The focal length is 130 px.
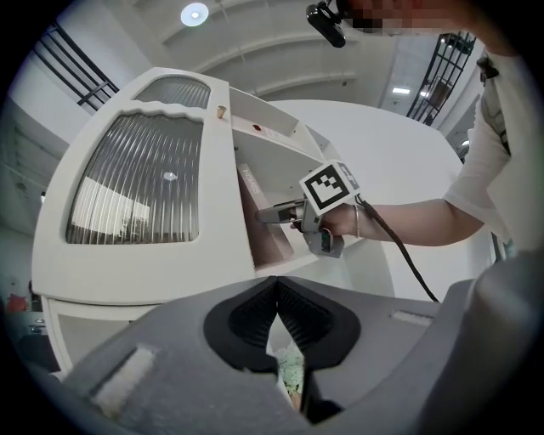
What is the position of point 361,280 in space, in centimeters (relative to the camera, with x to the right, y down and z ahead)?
(50.8, 37.6, 61.1)

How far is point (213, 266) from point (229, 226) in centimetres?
5.3

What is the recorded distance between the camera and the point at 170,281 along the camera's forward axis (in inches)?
3.92

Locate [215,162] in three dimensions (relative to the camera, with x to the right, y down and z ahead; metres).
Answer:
(-0.092, -0.084, 0.184)

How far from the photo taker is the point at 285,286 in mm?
92

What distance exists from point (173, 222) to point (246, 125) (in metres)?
0.306

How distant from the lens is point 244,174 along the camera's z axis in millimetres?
320

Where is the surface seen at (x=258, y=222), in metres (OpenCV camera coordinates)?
(-0.036, 0.015, 0.304)

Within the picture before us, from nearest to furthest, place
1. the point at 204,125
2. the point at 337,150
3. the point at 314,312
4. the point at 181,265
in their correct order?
the point at 314,312, the point at 181,265, the point at 204,125, the point at 337,150

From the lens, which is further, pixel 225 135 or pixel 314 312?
pixel 225 135

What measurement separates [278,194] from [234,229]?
18.59 inches

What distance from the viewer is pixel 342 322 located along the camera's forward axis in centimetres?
4.6

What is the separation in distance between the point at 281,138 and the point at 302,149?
0.090 meters

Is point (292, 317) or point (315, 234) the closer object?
point (292, 317)

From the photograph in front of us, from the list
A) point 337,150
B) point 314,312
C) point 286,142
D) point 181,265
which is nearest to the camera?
point 314,312

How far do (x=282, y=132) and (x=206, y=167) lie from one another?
1.992 ft

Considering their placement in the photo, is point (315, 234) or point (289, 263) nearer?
point (289, 263)

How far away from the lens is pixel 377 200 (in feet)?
2.076

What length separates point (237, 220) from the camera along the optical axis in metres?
0.168

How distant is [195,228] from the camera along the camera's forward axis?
0.141 m

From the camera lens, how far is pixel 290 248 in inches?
11.92

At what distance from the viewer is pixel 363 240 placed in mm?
619
